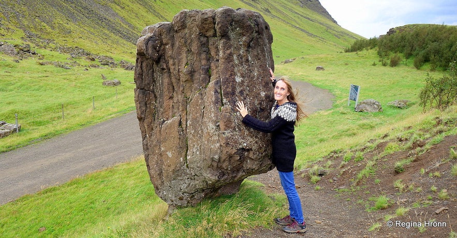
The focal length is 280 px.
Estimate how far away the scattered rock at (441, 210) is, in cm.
677.7
